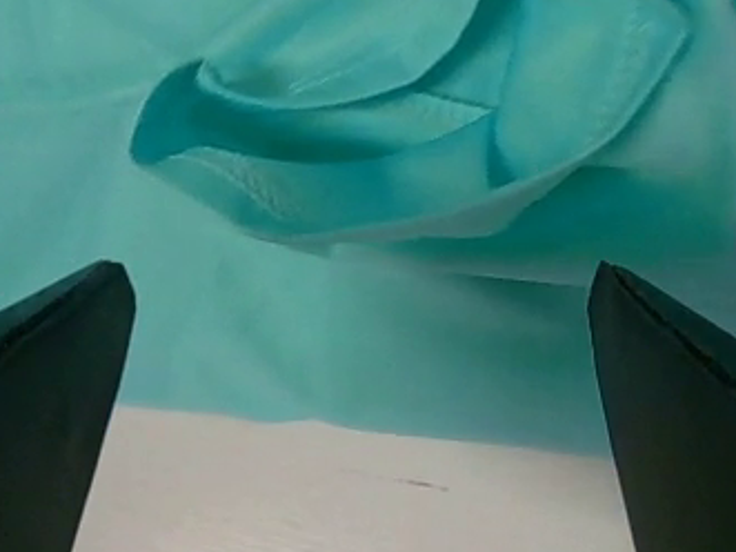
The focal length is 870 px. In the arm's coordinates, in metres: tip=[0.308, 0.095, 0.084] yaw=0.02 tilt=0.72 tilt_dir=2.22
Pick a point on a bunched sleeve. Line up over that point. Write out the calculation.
Bunched sleeve: pixel (443, 83)
Going straight down, the gripper lands at: (487, 184)
Gap right in the image ~ -0.016 m
Gap up in the image ~ 0.020 m
Image right, in the arm's axes = (cos(yaw), sin(yaw)) = (cos(0.02), sin(0.02)) = (1.000, 0.020)
Image up, in the arm's axes = (-sin(yaw), cos(yaw)) = (-0.020, 1.000)
Move = gap right * image right + gap up * image up = -0.016 * (1.000, 0.020) + 0.020 * (-0.020, 1.000) = (-0.016, 0.020) m
Target = tip + move = (0.308, 0.095) + (-0.016, 0.020) = (0.292, 0.115) m
Length of the move = sqrt((-0.016)**2 + 0.020**2) = 0.026 m
Lined up before the move (within 0.02 m)? 0.026 >= 0.02, so no
